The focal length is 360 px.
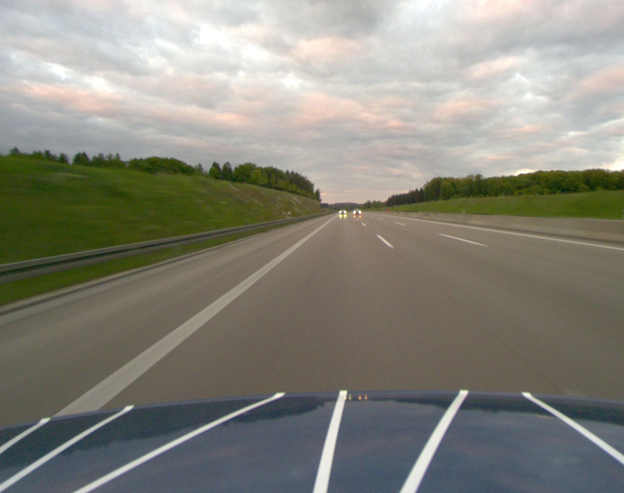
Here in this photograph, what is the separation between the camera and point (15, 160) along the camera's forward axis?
56.5ft

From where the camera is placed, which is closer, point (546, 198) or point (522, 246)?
point (522, 246)

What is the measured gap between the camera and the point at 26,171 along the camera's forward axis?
16162mm

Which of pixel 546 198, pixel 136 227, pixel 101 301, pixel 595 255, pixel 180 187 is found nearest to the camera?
pixel 101 301

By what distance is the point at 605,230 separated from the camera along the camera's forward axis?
13017mm

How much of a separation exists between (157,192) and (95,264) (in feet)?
54.4

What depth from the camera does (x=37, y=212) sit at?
43.5 ft

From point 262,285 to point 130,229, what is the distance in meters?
11.1

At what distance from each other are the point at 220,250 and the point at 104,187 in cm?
786

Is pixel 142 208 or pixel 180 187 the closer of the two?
pixel 142 208

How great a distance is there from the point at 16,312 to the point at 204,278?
3613 millimetres

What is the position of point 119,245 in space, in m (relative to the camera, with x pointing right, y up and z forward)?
(-7.39, 0.13, 14.71)

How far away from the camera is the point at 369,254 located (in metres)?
12.4

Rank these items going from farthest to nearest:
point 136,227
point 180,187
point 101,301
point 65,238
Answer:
1. point 180,187
2. point 136,227
3. point 65,238
4. point 101,301

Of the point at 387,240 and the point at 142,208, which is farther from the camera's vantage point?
the point at 142,208

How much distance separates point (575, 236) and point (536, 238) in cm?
164

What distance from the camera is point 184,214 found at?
23037mm

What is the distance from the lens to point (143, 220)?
60.1 feet

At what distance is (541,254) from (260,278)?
8.97 metres

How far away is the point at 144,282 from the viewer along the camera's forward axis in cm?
926

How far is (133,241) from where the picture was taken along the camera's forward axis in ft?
51.9

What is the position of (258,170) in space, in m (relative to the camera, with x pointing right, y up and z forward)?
(-11.40, 16.77, 78.31)

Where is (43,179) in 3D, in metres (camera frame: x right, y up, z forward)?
(-10.73, 2.78, 15.26)
